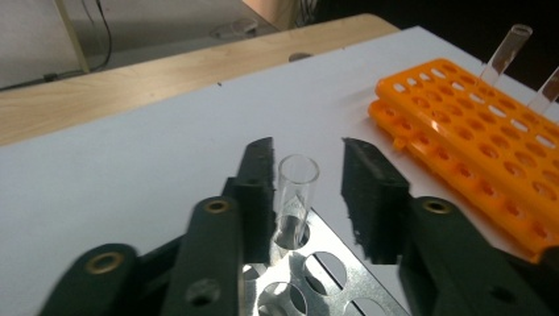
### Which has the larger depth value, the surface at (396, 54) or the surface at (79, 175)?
the surface at (396, 54)

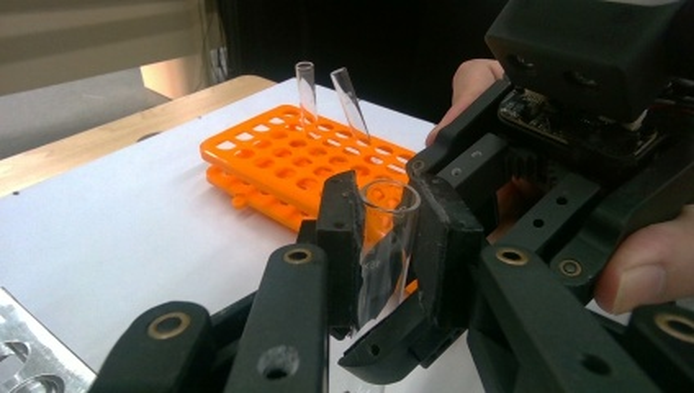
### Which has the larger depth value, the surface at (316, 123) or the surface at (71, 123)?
the surface at (71, 123)

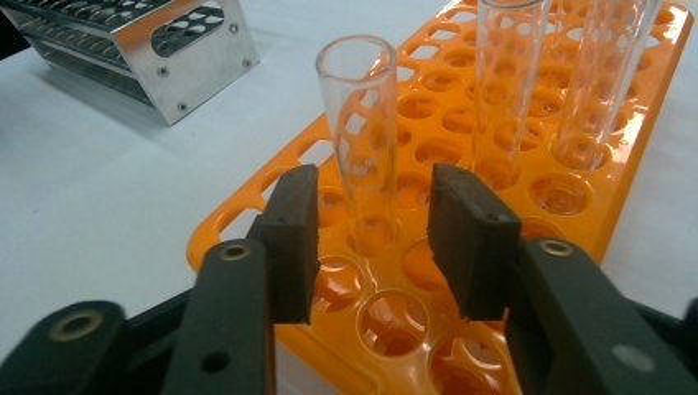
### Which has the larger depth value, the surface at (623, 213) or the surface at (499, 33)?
the surface at (623, 213)

